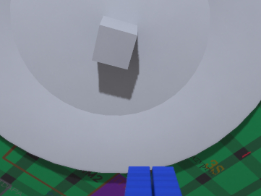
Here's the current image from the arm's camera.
### How far from the camera would you say the plate at pixel (96,108) is? Answer in cm. Round it.
23 centimeters

### please estimate depth for the cube at pixel (115,42)
Answer in cm. Round it.
18 centimeters

### What's the camera's distance to the point at (251,3)? Answer in cm. Round it.
18 centimeters

### Distance from camera: which is greater, the point at (104,160) or the point at (70,56)?
The point at (104,160)

### What's the as-the-crow-flies distance from the cube at pixel (115,42) to the plate at pixel (96,108)? Answer in cm. Round it.
7 centimeters

### how far away is the point at (221,141) from the camera in this shot
Answer in cm. Round it.
25 centimeters

### Looking at this photo, would you say the point at (113,39) is nearer to the camera than the point at (134,160)? Answer yes or no.
Yes

### what depth is the point at (226,4) at
Answer in cm. Round it.
18 centimeters

